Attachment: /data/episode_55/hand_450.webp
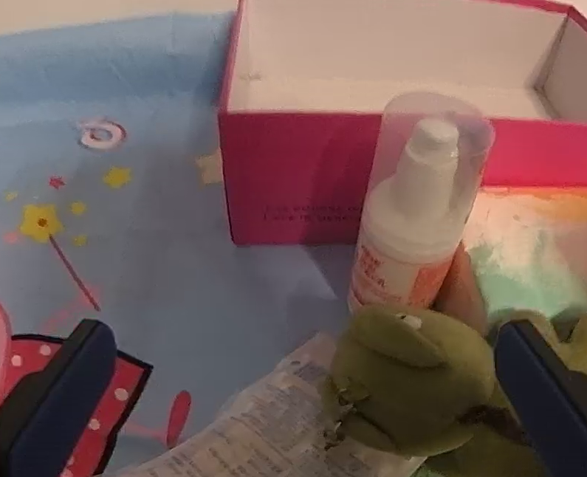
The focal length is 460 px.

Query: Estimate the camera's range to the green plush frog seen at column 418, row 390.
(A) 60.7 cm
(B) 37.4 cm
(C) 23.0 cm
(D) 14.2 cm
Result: (D) 14.2 cm
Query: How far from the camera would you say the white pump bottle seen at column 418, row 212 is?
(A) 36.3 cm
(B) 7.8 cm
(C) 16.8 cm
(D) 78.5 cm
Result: (C) 16.8 cm
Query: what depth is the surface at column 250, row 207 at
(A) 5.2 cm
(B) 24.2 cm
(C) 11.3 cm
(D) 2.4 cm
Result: (B) 24.2 cm
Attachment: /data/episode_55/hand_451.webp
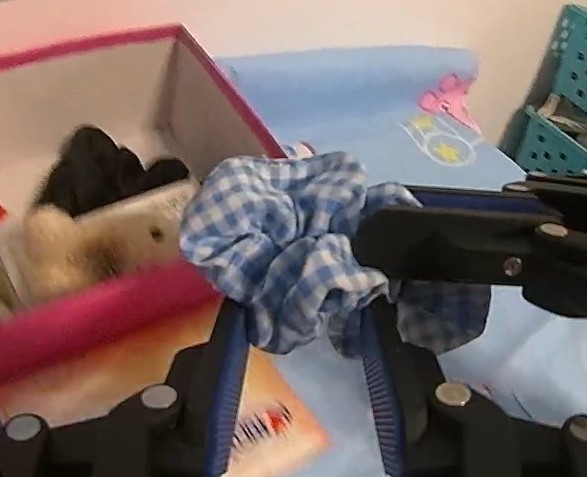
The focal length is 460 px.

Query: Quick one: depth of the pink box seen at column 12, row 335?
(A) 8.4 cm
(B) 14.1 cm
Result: (B) 14.1 cm
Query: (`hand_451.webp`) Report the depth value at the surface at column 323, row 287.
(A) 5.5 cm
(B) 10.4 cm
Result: (B) 10.4 cm
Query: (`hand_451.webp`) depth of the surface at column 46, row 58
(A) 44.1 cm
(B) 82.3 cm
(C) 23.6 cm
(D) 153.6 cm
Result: (C) 23.6 cm
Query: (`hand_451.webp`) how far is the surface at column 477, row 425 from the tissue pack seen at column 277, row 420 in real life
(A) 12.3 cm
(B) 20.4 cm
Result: (A) 12.3 cm
